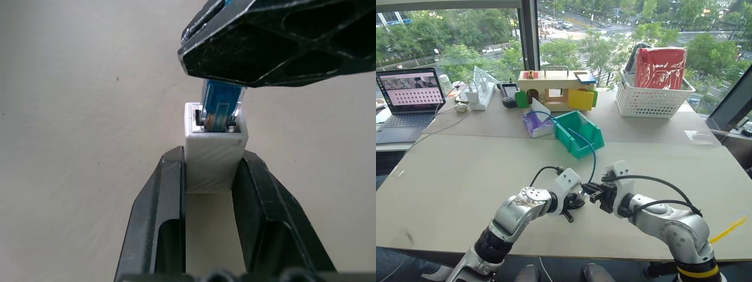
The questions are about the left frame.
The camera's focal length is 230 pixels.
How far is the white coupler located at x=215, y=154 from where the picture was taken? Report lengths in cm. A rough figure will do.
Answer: Close to 8 cm.
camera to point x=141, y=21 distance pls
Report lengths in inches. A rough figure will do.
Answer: It's 5 in away.
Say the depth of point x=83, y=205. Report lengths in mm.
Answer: The camera is 91 mm from point x=83, y=205.
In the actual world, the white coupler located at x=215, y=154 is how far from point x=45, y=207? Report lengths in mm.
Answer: Around 68 mm, point to point.
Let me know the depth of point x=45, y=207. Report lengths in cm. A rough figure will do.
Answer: Close to 9 cm.
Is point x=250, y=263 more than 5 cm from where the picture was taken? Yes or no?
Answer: Yes
